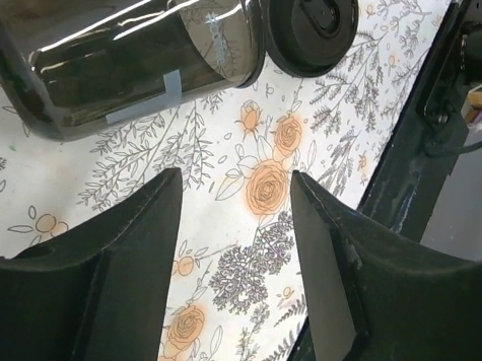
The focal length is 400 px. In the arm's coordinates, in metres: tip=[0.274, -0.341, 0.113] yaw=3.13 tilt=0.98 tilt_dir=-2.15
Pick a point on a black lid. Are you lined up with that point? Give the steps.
Black lid: pixel (310, 1)
Spot straight below the gripper: (135, 150)
Offset right in the picture ≈ 0.116 m
Offset up in the picture ≈ 0.093 m
Picture right, in the arm's axes = (cos(yaw), sin(yaw)) = (cos(3.13), sin(3.13)) = (-1.000, 0.012)
Picture up, in the arm's axes = (-sin(yaw), cos(yaw)) = (-0.012, -1.000)
Move = offset right × picture right + offset up × picture up = 0.116 × (-1.000, 0.012) + 0.093 × (-0.012, -1.000) = (-0.117, -0.092) m
Goal = tip + move = (0.274, -0.341) + (-0.117, -0.092) = (0.157, -0.433) m
Distance to move = √((-0.117)² + (-0.092)²) = 0.149 m
Lined up (within 0.02 m)? 0.149 ≥ 0.02, so no
